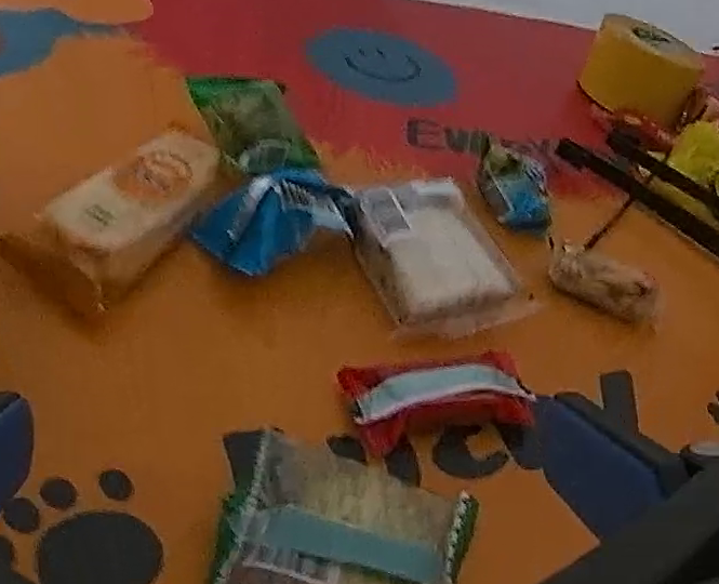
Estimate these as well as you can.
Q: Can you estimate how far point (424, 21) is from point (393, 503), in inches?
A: about 16in
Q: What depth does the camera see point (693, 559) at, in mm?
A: about 77mm
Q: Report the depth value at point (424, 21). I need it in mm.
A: about 541mm
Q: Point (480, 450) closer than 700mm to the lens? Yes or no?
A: yes
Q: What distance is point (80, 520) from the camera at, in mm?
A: about 222mm
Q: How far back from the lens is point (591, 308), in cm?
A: about 36cm
